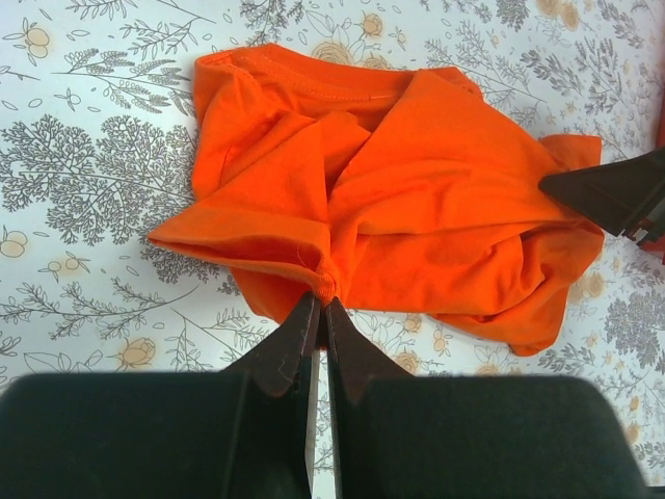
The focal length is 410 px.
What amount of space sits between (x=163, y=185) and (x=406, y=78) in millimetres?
207

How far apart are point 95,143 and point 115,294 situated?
0.301ft

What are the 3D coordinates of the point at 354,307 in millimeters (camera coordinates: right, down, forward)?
(24, 42, 321)

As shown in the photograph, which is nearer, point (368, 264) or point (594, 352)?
point (368, 264)

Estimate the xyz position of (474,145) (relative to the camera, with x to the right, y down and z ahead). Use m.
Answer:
(0.121, -0.088, 0.329)

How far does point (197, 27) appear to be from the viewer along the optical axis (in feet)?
0.878

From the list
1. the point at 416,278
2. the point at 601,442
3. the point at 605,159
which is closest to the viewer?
the point at 601,442

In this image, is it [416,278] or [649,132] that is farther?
[649,132]

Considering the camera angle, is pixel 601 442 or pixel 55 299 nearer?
pixel 601 442

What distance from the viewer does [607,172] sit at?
1.090 feet

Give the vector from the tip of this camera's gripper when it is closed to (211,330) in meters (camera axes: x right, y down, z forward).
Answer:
(-0.075, 0.034, 0.128)

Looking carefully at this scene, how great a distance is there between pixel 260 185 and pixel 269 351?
17.5cm

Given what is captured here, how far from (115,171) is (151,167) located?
2.1 cm

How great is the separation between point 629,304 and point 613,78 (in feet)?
0.925

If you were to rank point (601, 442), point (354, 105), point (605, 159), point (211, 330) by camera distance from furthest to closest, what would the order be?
1. point (605, 159)
2. point (354, 105)
3. point (211, 330)
4. point (601, 442)

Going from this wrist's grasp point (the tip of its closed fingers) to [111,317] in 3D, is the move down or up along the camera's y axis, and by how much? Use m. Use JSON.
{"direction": "down", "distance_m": 0.022}

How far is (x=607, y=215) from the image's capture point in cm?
34.0

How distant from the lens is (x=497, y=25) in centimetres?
39.6

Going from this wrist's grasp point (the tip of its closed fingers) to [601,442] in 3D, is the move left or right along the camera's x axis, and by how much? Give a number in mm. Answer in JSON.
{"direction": "right", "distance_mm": 22}

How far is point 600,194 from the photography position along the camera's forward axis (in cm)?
34.0

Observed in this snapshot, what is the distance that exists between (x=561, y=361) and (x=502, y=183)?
9.66 inches

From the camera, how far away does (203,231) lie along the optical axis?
219 mm

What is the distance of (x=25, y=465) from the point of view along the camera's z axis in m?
0.029

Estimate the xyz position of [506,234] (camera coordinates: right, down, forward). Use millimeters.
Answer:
(155, -16, 344)

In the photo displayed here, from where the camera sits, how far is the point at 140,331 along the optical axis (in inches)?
10.11

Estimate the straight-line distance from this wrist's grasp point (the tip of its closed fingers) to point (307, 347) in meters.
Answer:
0.055

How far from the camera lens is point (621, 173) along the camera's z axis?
326 millimetres
